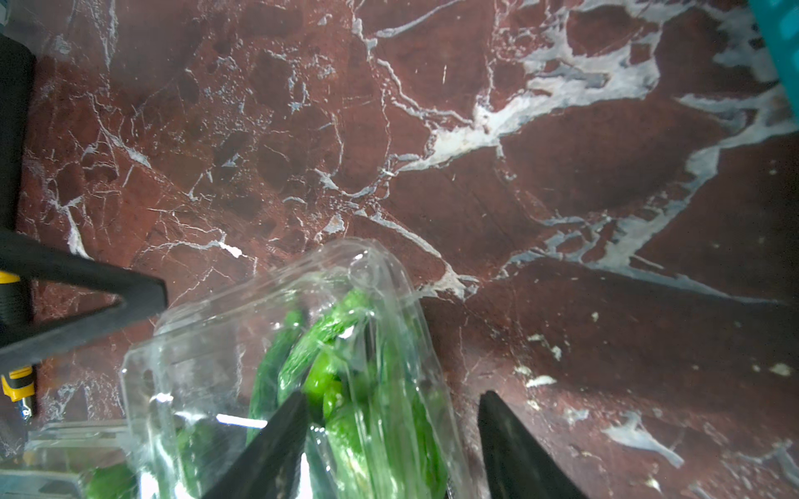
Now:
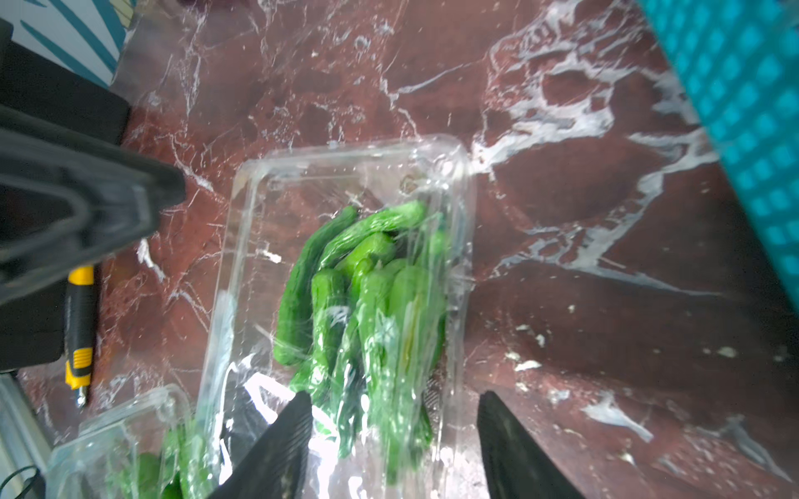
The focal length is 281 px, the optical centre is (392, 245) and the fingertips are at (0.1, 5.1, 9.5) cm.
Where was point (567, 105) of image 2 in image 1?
[600, 55]
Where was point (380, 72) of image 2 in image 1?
[352, 8]
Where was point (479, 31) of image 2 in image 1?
out of view
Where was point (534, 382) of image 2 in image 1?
[548, 400]
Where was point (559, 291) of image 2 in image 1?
[581, 296]
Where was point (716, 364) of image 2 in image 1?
[766, 384]
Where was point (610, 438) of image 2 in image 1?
[634, 462]
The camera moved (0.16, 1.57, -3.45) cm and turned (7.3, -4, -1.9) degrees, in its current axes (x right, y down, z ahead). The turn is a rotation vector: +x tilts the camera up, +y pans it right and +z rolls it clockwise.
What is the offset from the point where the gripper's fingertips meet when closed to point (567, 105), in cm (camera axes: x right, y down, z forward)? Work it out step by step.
In image 1: (600, 55)
Lens distortion: small
Corrected for the turn = (600, 55) rotated by (-7.3, 4, 1.9) degrees = (621, 102)
Parallax in x = 621 - 567 = 54 px
Pixels from centre = 621 - 392 = 229 px
Depth = (focal length · move right - pixels from centre · move ahead) / parallax = (281 · 0.16 - 229 · (-3.45)) / 54 = (44.96 - (-790.05)) / 54 = 835.01 / 54 = 15.5 cm
Right of the camera ≈ 9.7 cm
Down from the camera ≈ -7.2 cm
From the fingertips = (right, down, depth) - fingertips = (9.7, -7.2, 15.5) - (0.1, 5.1, 9.5) = (9.6, -12.3, 6.0) cm
Between the fingers? no
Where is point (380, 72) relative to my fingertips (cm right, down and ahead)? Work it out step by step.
In image 1: (352, 8)
Lens distortion: small
Corrected for the turn = (352, 8) rotated by (-7.3, 4, 1.9) degrees = (381, 64)
Parallax in y = 64 - 72 = -8 px, too small to triangulate
Depth by eye ≈ 21.2 cm
Right of the camera ≈ -0.9 cm
Down from the camera ≈ -12.2 cm
From the fingertips = (right, down, depth) - fingertips = (-0.9, -12.2, 21.2) - (0.1, 5.1, 9.5) = (-1.0, -17.3, 11.7) cm
Between the fingers? no
